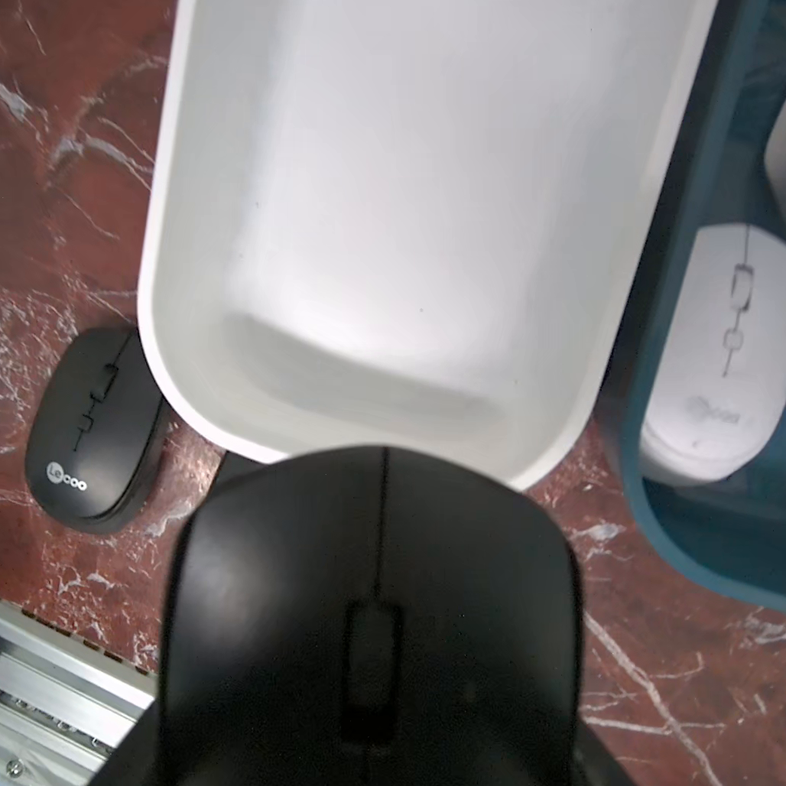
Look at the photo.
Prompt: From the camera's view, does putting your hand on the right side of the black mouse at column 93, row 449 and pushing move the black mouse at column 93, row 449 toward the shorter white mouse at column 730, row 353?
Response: No

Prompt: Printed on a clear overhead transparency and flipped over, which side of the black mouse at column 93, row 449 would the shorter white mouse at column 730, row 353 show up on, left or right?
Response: Left

